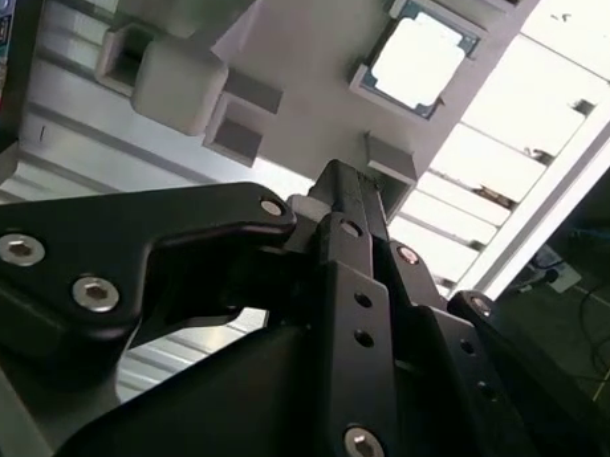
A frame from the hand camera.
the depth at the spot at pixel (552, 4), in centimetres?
Somewhere near 29.9 centimetres.
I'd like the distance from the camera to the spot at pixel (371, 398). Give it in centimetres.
I'd estimate 7.2 centimetres.
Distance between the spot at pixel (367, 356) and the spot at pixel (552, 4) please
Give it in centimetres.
Estimated: 29.8 centimetres.
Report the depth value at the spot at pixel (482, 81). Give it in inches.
Around 12.5 inches.
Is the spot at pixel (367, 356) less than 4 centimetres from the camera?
nope
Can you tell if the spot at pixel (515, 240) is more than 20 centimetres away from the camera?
yep
